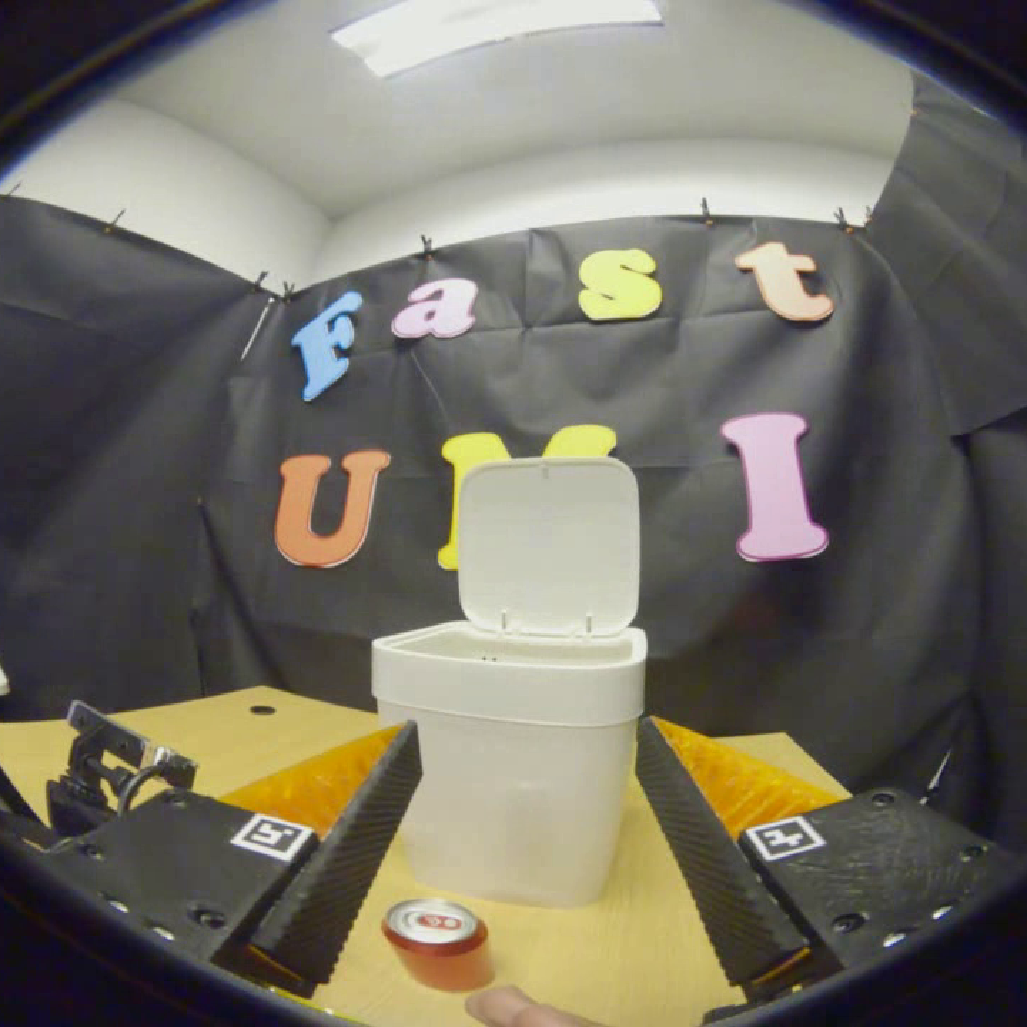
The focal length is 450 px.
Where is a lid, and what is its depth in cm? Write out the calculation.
Pixel: (551, 518)
Opposite edges: (458, 547), (639, 547)
Apparent size = 639 - 458 = 181 px
Actual size ≈ 19.4 cm
Distance from the camera = focal length × actual size / apparent size = 450 × 19.4 / 181 = 48.2 cm
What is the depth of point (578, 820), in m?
0.259
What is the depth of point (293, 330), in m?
1.126
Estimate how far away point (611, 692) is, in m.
0.264
